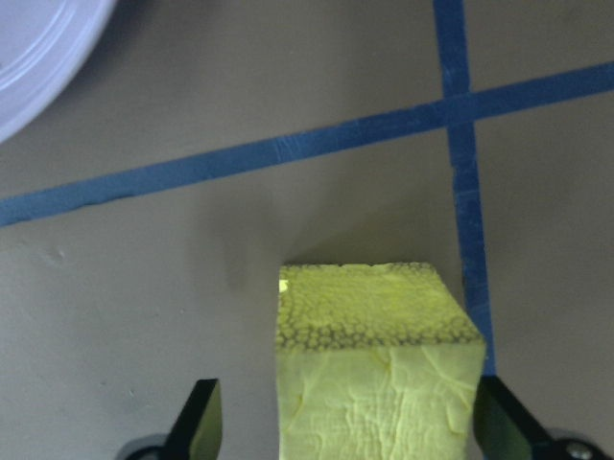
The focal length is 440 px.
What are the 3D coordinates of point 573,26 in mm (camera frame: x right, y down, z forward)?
(89, -68, 150)

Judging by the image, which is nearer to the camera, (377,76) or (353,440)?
(353,440)

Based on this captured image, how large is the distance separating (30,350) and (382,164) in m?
0.161

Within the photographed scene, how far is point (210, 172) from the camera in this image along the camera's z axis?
0.529 feet

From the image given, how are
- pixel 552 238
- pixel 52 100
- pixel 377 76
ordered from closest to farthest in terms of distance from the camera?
1. pixel 52 100
2. pixel 377 76
3. pixel 552 238

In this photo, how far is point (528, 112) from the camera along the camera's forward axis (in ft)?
0.520

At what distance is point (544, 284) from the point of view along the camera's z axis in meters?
0.181

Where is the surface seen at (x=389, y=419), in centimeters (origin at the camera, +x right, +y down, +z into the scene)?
(2.2, 5.5, 12.8)

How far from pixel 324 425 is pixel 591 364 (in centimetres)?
13.7

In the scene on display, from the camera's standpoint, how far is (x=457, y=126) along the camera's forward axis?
0.523 ft

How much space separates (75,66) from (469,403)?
0.480ft

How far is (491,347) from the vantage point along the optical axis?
0.623 feet

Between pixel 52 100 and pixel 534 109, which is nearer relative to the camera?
pixel 52 100

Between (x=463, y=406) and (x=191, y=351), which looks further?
(x=191, y=351)

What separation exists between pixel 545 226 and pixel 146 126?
15.4 centimetres

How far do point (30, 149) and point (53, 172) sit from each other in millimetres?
11

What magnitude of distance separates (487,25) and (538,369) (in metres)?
0.144

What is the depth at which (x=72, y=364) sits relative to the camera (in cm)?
18.5

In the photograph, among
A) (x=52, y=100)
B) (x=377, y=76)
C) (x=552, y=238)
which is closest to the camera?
(x=52, y=100)

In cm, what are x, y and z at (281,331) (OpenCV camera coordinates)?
(-0.9, 3.0, 12.9)

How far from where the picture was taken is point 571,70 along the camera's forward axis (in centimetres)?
15.4

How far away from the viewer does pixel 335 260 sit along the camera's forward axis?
0.571ft

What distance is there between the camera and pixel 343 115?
0.514 ft
